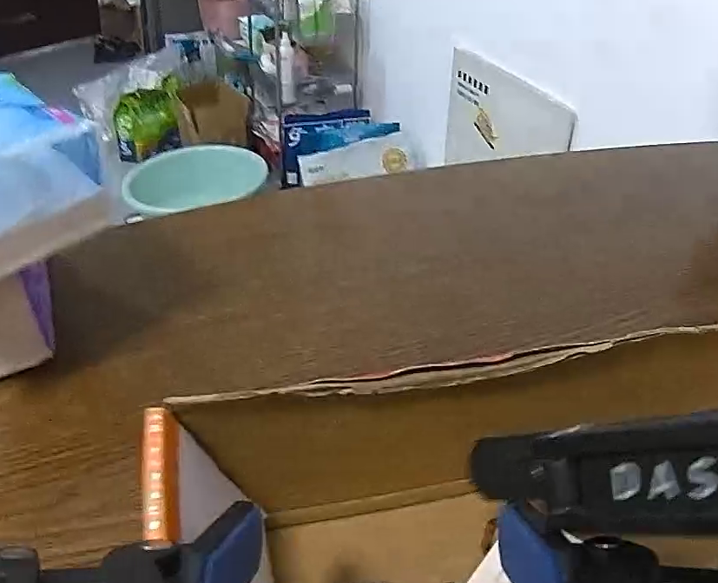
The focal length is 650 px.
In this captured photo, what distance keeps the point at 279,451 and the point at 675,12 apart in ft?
2.922

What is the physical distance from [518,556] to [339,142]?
1667mm

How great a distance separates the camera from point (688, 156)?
0.524m

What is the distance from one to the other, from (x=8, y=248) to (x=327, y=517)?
16.7 cm

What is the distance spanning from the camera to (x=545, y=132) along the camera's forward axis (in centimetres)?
113.0

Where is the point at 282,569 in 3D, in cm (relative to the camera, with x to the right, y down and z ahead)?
(-2.7, 9.5, 20.8)

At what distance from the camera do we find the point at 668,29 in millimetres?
819

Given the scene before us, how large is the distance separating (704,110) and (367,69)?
1202 millimetres

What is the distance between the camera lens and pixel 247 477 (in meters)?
0.206

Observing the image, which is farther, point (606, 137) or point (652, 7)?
point (606, 137)

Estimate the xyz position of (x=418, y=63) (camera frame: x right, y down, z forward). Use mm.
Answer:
(142, -572, 1551)

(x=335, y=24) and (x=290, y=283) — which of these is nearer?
(x=290, y=283)

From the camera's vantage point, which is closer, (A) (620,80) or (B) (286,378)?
(B) (286,378)

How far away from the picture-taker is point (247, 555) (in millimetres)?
119

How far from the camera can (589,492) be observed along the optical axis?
9.8 cm

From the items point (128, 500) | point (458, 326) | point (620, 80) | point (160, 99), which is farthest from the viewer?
point (160, 99)

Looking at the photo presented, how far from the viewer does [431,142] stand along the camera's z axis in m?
1.580

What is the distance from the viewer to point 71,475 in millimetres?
242

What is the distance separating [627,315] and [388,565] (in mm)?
203

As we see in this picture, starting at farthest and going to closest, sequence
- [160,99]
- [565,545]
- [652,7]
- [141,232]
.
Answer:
1. [160,99]
2. [652,7]
3. [141,232]
4. [565,545]

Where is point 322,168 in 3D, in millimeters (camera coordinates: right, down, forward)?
(-92, -309, 1610)

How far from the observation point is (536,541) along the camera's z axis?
0.106 m

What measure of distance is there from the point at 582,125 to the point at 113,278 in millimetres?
918
